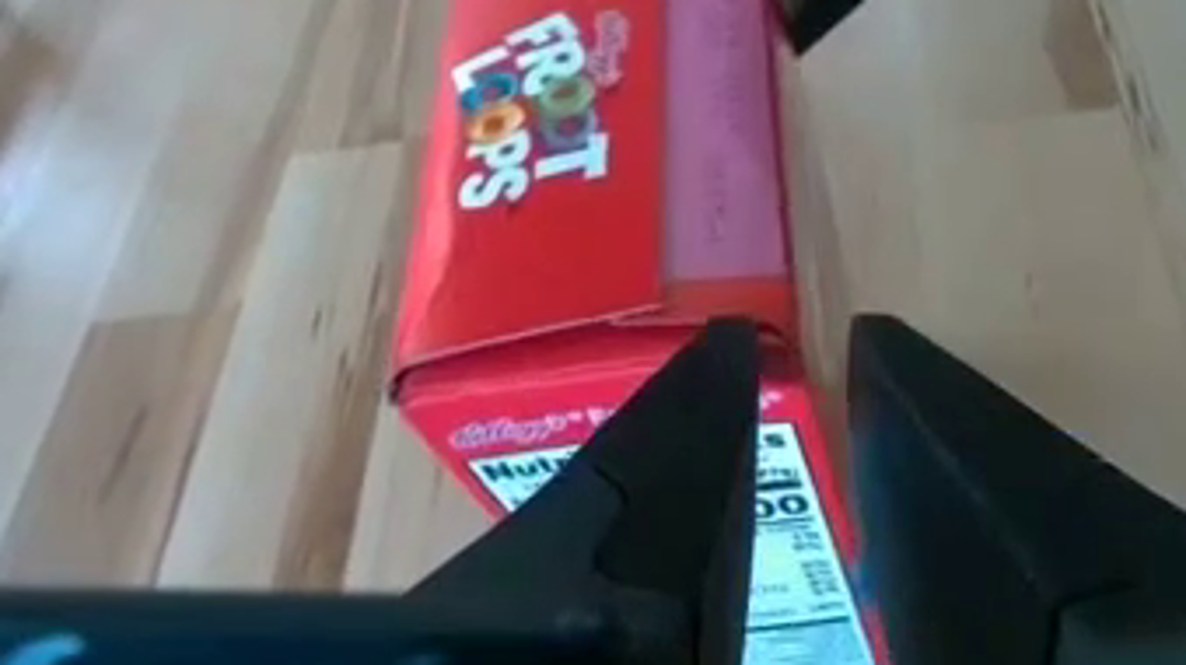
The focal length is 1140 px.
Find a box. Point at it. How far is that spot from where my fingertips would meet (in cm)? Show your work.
Where the fingertips would meet: at (819, 372), depth ≈ 11.0 cm
Box: at (603, 176), depth ≈ 12.3 cm
Forward = object depth − fingertip depth = 12.3 − 11.0 = 1.3 cm
Right of the fingertips ≈ -2.2 cm
Down from the fingertips ≈ -1.9 cm
Total distance = √(forward² + right² + down²) = √(1.3² + (-2.2)² + (-1.9)²) = 3.2 cm
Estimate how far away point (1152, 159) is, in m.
0.26
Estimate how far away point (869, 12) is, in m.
0.30
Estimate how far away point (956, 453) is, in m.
0.08
